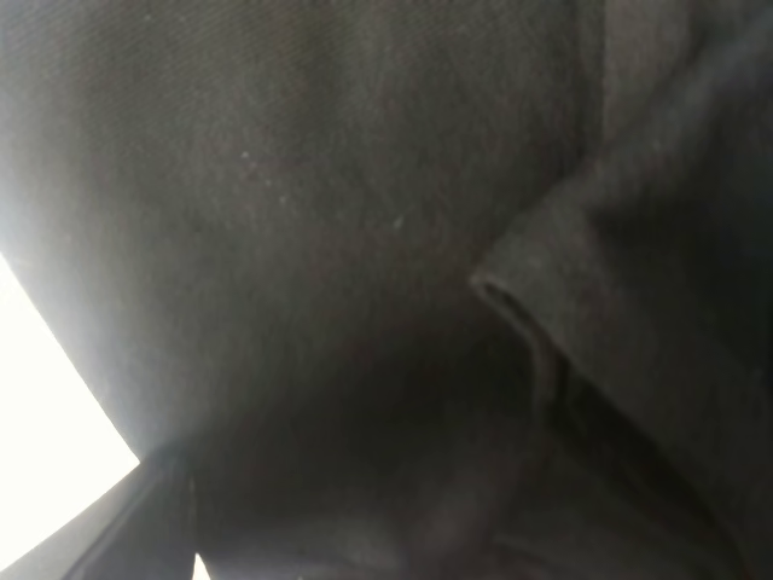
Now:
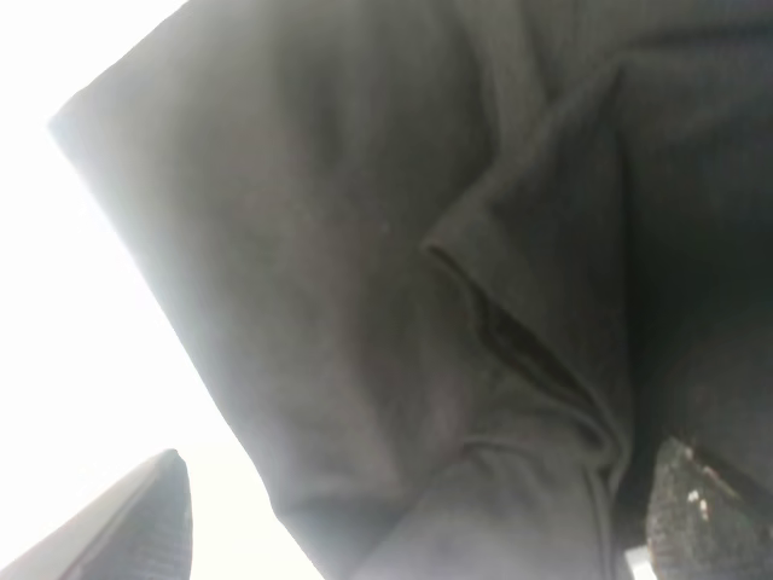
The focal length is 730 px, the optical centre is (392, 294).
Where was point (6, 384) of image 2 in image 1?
out of view
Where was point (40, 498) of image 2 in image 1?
out of view
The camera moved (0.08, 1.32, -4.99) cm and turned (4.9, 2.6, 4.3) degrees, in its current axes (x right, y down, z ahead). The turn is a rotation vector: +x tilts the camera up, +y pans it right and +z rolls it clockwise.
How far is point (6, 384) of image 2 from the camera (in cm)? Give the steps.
Match in image 1: out of view, so can't triangulate
Depth by eye ≈ 14.8 cm
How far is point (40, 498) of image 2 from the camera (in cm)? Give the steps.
Match in image 1: out of view, so can't triangulate
Depth by eye ≈ 15.8 cm
